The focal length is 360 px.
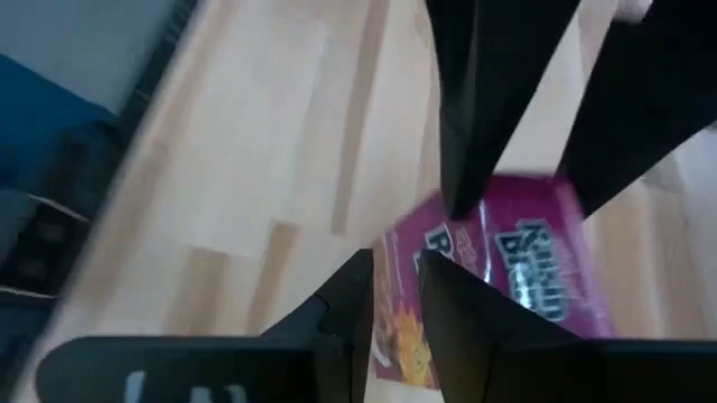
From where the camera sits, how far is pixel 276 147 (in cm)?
24.4

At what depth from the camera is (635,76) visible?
0.361 feet

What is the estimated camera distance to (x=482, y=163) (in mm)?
103

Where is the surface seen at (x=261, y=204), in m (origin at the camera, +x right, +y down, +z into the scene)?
(-0.063, 0.000, 0.229)

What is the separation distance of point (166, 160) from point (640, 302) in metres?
0.325

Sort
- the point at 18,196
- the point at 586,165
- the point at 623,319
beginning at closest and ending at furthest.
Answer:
the point at 586,165 < the point at 18,196 < the point at 623,319

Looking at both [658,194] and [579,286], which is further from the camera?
[658,194]

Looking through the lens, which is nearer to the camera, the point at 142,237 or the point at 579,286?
the point at 579,286

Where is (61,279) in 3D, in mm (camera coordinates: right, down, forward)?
(-157, 39, 188)

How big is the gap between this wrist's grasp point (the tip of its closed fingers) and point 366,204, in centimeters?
13.2

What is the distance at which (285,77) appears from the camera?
0.264m

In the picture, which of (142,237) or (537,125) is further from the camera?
(537,125)

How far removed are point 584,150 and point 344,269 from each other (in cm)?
9.3

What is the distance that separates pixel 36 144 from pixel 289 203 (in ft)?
0.455

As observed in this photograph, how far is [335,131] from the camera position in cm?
25.5

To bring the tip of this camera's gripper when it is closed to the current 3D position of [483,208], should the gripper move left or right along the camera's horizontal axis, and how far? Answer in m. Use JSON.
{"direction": "right", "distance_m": 0.027}

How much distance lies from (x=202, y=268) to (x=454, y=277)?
0.556 ft

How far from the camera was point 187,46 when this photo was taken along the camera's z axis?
262 millimetres

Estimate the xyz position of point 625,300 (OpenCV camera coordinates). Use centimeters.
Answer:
(17.7, 6.5, 24.3)

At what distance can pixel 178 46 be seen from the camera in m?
0.261

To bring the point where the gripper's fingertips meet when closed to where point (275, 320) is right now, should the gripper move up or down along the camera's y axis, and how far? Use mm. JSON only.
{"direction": "down", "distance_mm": 47}

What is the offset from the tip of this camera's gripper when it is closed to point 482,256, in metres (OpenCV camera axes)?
(0.025, -0.003, 0.000)

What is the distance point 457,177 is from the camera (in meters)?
0.108

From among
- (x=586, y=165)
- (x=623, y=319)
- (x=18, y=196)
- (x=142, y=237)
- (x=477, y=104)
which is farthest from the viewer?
(x=623, y=319)

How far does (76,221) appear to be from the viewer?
0.622ft

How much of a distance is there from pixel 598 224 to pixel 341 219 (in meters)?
0.186

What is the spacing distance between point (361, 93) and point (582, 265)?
202 mm
